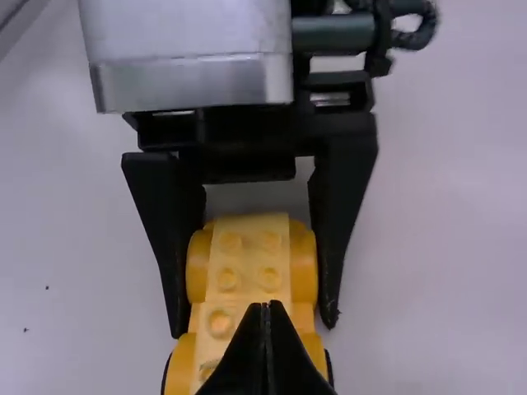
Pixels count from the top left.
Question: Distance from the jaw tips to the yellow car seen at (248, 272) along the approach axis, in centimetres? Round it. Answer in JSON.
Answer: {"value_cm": 3}

